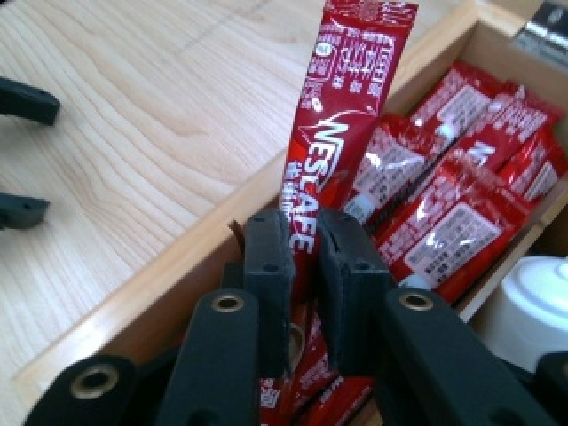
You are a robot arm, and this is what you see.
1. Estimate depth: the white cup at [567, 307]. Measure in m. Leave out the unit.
0.11
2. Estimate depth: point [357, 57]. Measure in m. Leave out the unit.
0.09
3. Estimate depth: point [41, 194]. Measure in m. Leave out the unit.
0.22
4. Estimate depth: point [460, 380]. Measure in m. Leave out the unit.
0.05
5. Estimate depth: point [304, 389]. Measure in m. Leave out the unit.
0.12
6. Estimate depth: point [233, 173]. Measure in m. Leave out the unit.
0.22
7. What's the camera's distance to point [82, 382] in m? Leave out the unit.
0.05
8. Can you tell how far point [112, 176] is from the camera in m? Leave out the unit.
0.23
